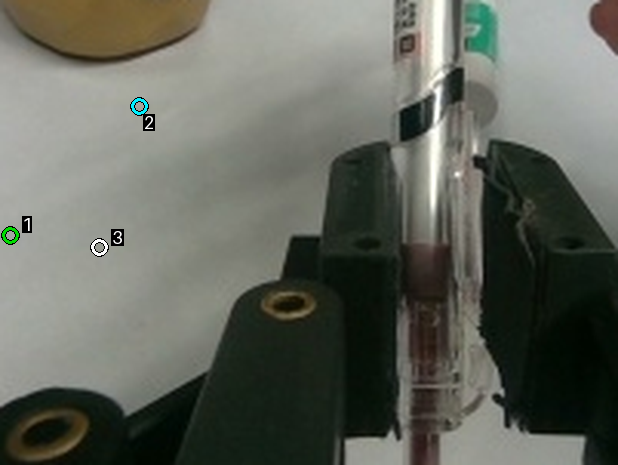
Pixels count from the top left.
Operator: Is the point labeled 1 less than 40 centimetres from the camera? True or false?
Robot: true
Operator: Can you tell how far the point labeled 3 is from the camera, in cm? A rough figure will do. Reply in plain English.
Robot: About 20 centimetres from the camera.
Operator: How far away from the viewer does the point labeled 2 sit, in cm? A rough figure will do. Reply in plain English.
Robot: Around 25 centimetres.
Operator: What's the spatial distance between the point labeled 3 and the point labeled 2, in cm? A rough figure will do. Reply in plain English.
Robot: Approximately 7 centimetres.
